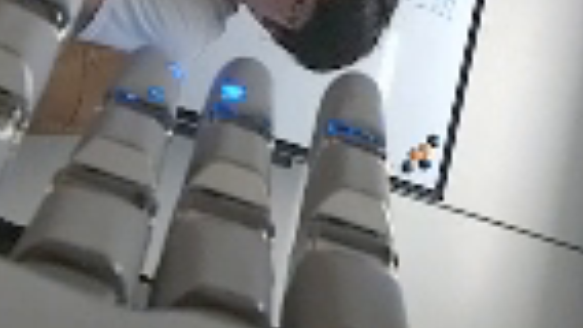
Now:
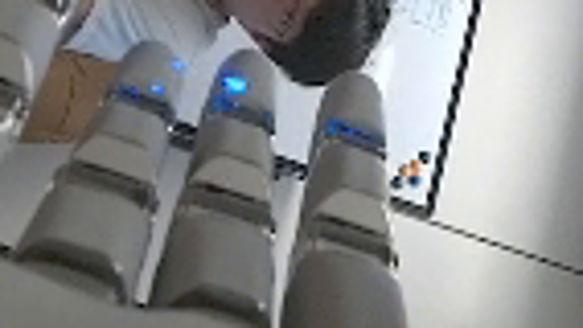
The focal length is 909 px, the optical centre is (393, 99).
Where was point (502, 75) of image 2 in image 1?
[510, 58]
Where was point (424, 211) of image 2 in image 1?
[435, 195]
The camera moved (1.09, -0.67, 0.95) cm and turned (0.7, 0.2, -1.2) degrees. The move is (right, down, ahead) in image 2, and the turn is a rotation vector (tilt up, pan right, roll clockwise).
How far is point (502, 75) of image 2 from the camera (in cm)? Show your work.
Same point in image 1: (510, 58)
Lens distortion: small
Corrected for the turn = (510, 58) rotated by (-0.7, -0.2, 1.2) degrees = (507, 72)
Parallax in x = 507 - 502 = 5 px, too small to triangulate
Estimated depth ≈ 244.3 cm
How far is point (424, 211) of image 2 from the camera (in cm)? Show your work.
Same point in image 1: (435, 195)
Lens distortion: small, but non-square pixels can throw off triangulation
Estimated depth ≈ 209.0 cm
